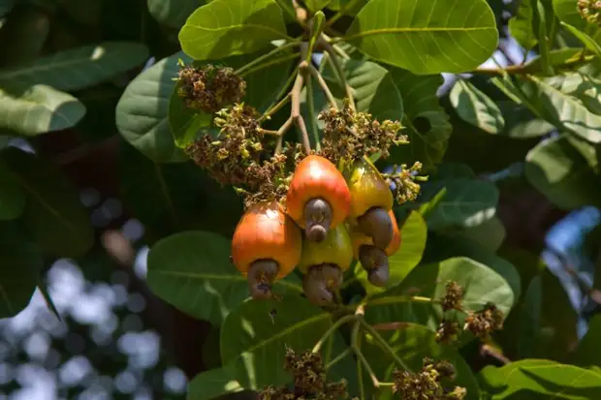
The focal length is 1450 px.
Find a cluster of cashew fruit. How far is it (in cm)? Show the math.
Pixel: (319, 230)
Edges: (236, 265), (393, 200)
Span in pixels = √((393 - 236)² + (265 - 200)²) = 170 px
Actual span ≈ 14.1 cm
Depth = focal length × actual span / span in pixels = 1450 × 14.1 / 170 = 120.3 cm
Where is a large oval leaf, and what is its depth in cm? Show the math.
Pixel: (202, 275)
Edges: (149, 260), (299, 292)
Span in pixels = √((299 - 149)² + (292 - 260)²) = 153 px
Actual span ≈ 16.4 cm
Depth = focal length × actual span / span in pixels = 1450 × 16.4 / 153 = 155.4 cm
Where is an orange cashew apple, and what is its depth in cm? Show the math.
Pixel: (266, 247)
Edges: (260, 297), (270, 202)
Span in pixels = √((270 - 260)² + (297 - 202)²) = 96 px
Actual span ≈ 7.9 cm
Depth = focal length × actual span / span in pixels = 1450 × 7.9 / 96 = 119.3 cm
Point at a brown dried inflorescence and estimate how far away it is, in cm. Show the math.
Pixel: (244, 157)
Edges: (214, 122), (286, 192)
Span in pixels = √((286 - 214)² + (192 - 122)²) = 100 px
Actual span ≈ 8.6 cm
Depth = focal length × actual span / span in pixels = 1450 × 8.6 / 100 = 124.7 cm
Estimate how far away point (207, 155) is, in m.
1.266
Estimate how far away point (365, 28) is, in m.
1.427
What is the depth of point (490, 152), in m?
2.007
